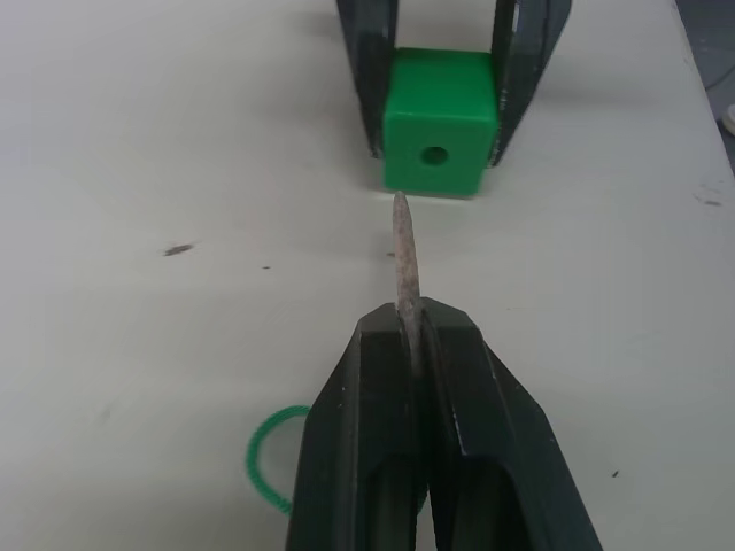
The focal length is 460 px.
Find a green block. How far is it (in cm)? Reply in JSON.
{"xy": [440, 119], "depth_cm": 11.2}
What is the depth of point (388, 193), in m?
0.131
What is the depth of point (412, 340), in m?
0.083
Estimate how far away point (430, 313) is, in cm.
8.4
